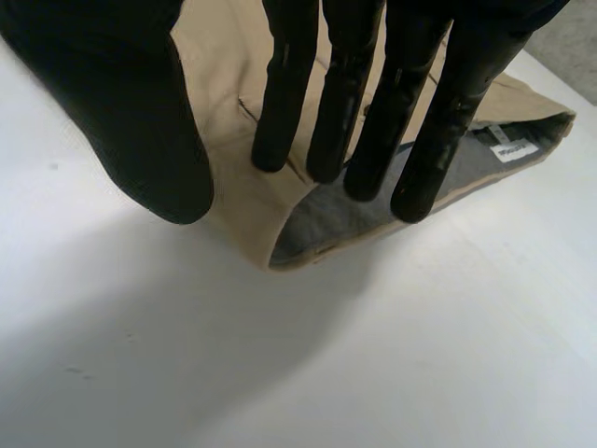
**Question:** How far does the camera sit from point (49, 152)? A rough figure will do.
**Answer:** Around 0.16 m.

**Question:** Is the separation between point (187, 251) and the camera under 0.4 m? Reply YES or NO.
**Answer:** YES

